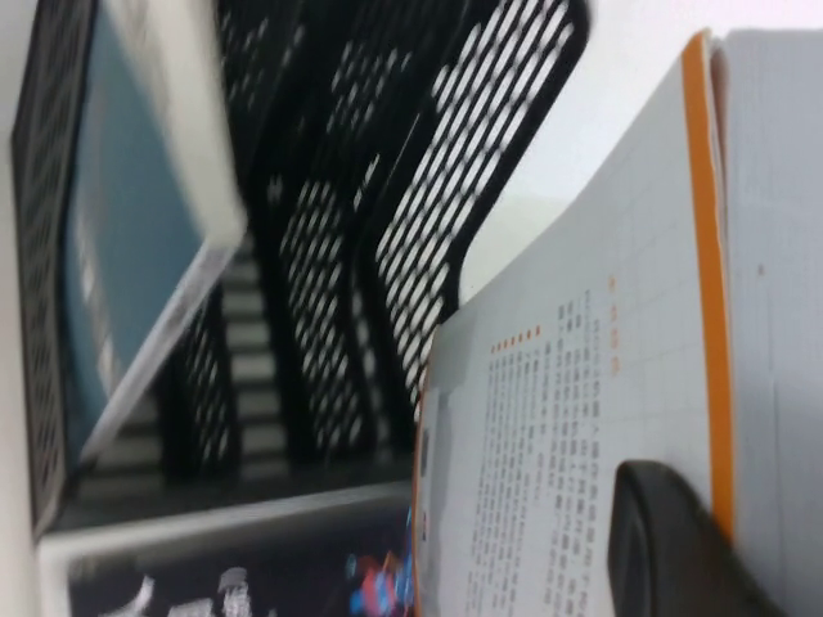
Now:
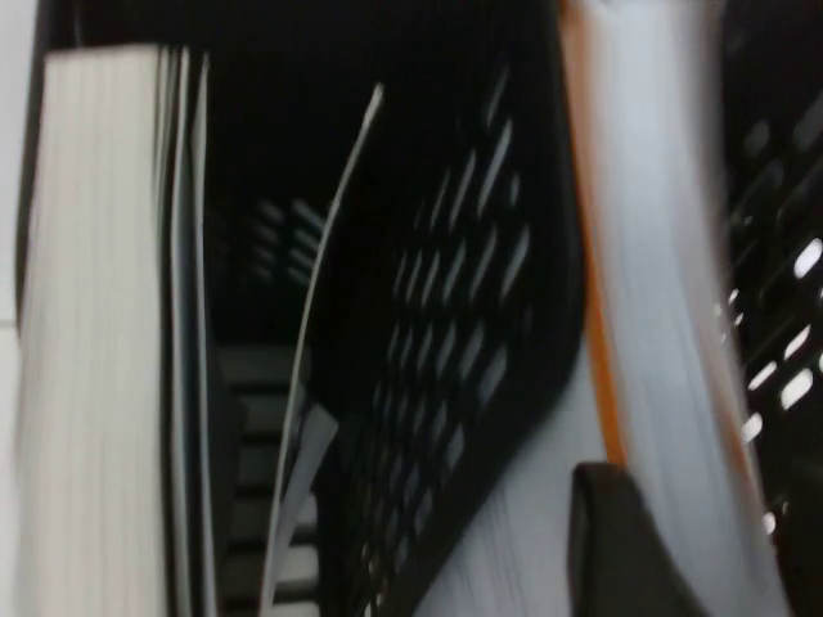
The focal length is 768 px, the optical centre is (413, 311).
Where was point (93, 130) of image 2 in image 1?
out of view
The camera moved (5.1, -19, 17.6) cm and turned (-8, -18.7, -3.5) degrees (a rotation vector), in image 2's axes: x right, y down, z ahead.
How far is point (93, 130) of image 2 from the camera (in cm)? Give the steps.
Same point in image 1: out of view, so can't triangulate
Estimated depth ≈ 11.2 cm
